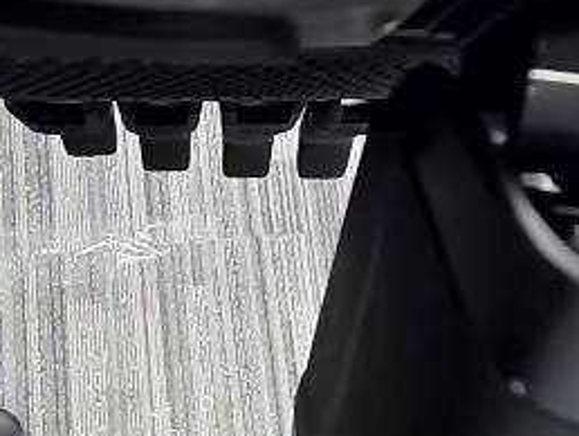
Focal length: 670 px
Question: What's the 3D distance the surface at (160,282) to the surface at (90,385)?
Answer: 10.5 centimeters

Question: How far are the surface at (135,293) and the surface at (521,371) from each other?
Answer: 56.5 centimeters

Question: How far away does the surface at (521,371) sit from the point where this was shot?
Answer: 4.4 centimeters

